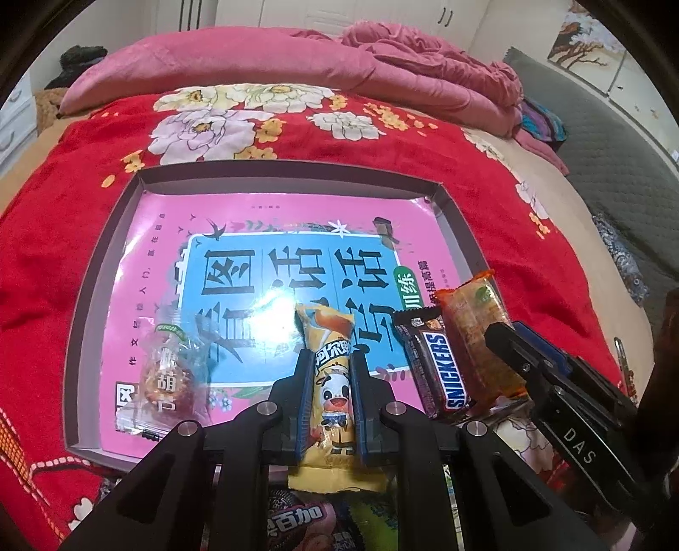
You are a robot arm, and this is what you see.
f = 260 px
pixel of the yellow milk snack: (x=331, y=377)
